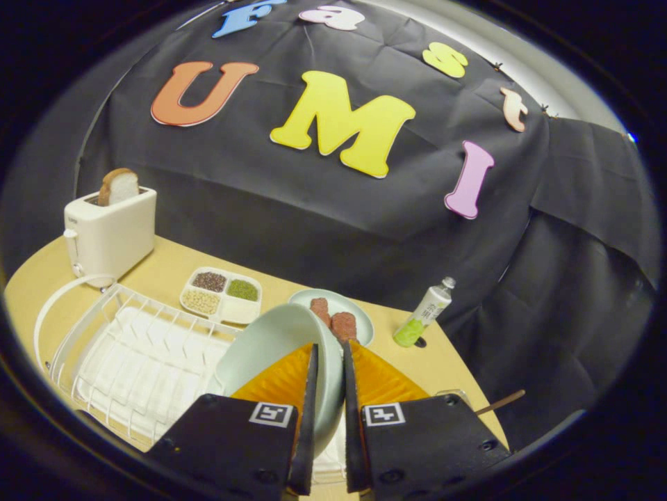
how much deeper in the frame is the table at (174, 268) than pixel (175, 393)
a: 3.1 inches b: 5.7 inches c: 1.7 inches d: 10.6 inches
d
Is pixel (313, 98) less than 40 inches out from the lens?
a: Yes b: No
a
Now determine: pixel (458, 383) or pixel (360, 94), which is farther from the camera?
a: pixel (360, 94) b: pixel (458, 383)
a
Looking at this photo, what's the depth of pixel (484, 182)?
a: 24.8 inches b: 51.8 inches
a
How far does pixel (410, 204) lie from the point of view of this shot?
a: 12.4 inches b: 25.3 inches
b
